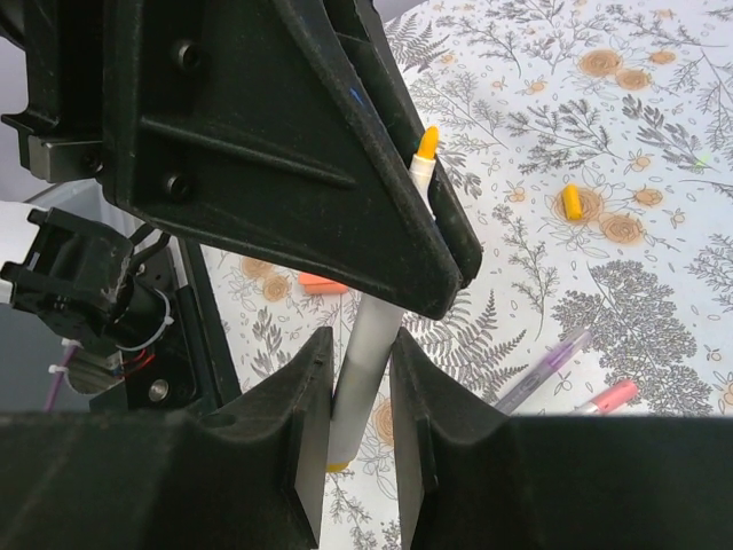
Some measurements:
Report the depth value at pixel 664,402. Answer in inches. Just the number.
12
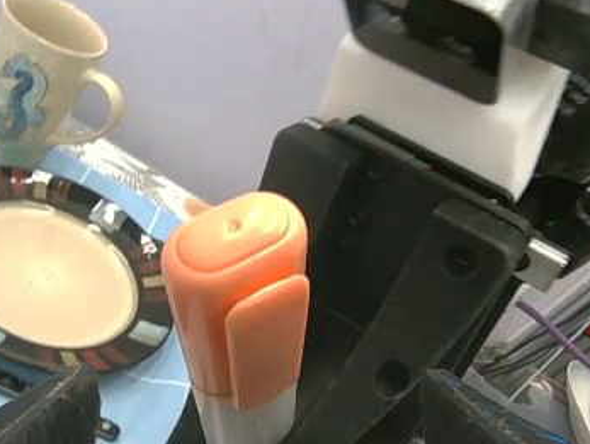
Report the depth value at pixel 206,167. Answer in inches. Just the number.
32
